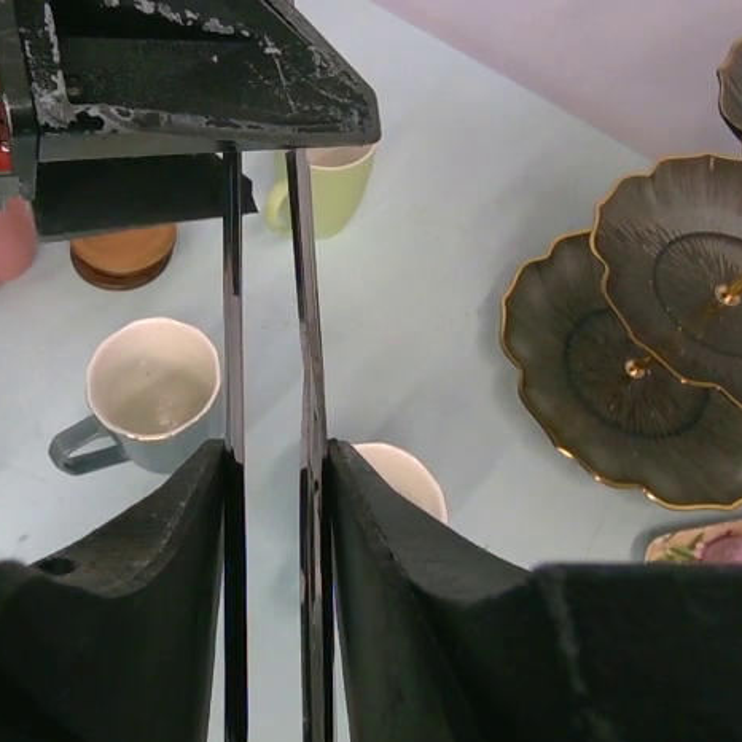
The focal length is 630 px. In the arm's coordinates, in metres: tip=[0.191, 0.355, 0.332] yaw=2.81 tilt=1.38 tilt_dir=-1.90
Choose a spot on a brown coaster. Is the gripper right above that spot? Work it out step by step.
Brown coaster: pixel (126, 258)
Going straight down, the gripper lands at: (282, 628)
Gap right in the picture: about -0.129 m
Gap up in the picture: about 0.283 m
Picture right, in the arm's axes = (cos(yaw), sin(yaw)) = (cos(2.81), sin(2.81)) = (-0.946, 0.326)
Picture up, in the arm's axes = (-sin(yaw), cos(yaw)) = (-0.326, -0.946)
Move = gap right * picture right + gap up * picture up = -0.129 * (-0.946, 0.326) + 0.283 * (-0.326, -0.946) = (0.030, -0.310) m
Goal = tip + move = (0.191, 0.355) + (0.030, -0.310) = (0.221, 0.045) m
Length of the move = sqrt(0.030^2 + (-0.310)^2) = 0.311 m
Lined up (within 0.02 m)? 0.311 >= 0.02, so no
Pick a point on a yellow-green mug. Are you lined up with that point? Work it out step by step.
Yellow-green mug: pixel (346, 182)
Going straight down, the gripper lands at: (282, 628)
Gap right in the picture: about 0.052 m
Gap up in the picture: about 0.317 m
Picture right, in the arm's axes = (cos(yaw), sin(yaw)) = (cos(2.81), sin(2.81)) = (-0.946, 0.326)
Picture up, in the arm's axes = (-sin(yaw), cos(yaw)) = (-0.326, -0.946)
Move = gap right * picture right + gap up * picture up = 0.052 * (-0.946, 0.326) + 0.317 * (-0.326, -0.946) = (-0.153, -0.283) m
Goal = tip + move = (0.191, 0.355) + (-0.153, -0.283) = (0.038, 0.072) m
Length of the move = sqrt((-0.153)^2 + (-0.283)^2) = 0.322 m
Lined up (within 0.02 m)? 0.322 >= 0.02, so no
